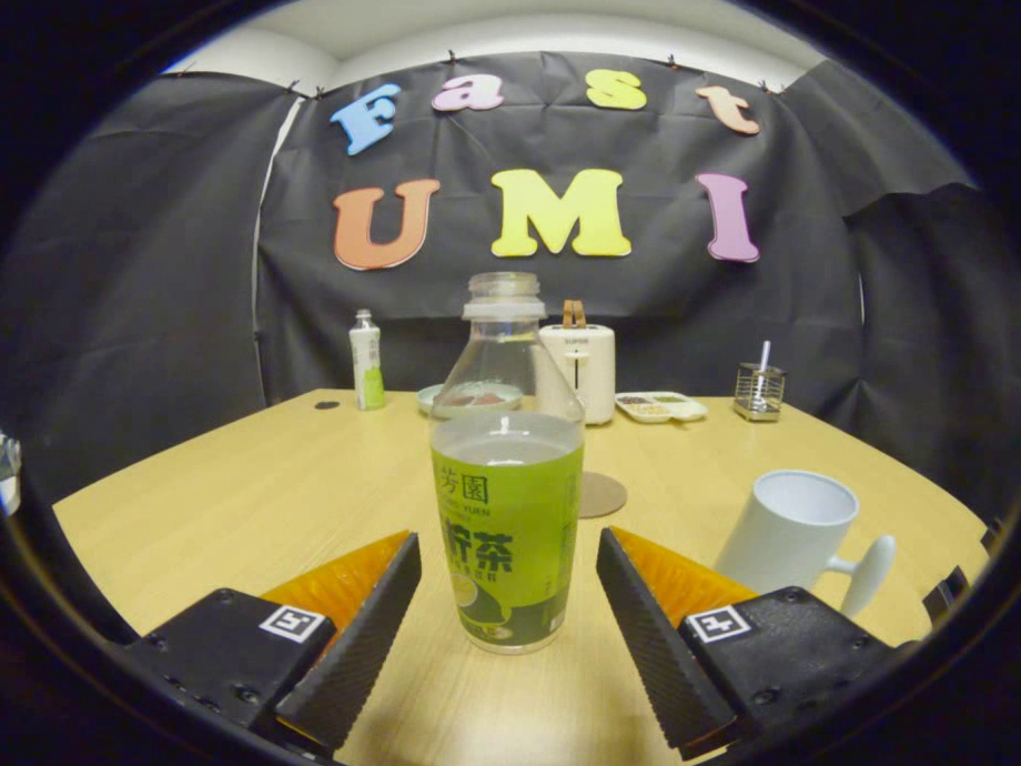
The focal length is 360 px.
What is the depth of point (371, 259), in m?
0.80
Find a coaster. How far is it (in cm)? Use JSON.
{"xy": [600, 494], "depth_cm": 33.1}
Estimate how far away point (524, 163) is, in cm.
73.3
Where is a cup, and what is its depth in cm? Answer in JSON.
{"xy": [784, 550], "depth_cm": 12.9}
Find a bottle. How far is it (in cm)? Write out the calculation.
Position in the image: (507, 411)
Opposite edges: (433, 462), (582, 462)
Apparent size = 582 − 433 = 149 px
Actual size ≈ 5.5 cm
Distance = focal length × actual size / apparent size = 360 × 5.5 / 149 = 13.3 cm
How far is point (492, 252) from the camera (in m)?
0.79
